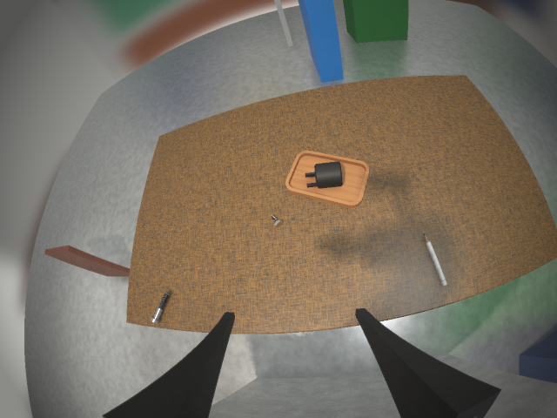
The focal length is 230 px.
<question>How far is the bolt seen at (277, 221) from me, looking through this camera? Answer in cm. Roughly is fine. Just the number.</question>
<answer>40</answer>
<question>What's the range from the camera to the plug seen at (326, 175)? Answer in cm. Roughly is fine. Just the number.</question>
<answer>38</answer>
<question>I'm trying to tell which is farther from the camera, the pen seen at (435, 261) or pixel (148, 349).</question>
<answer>pixel (148, 349)</answer>
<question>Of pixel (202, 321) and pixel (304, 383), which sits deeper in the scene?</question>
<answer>pixel (304, 383)</answer>
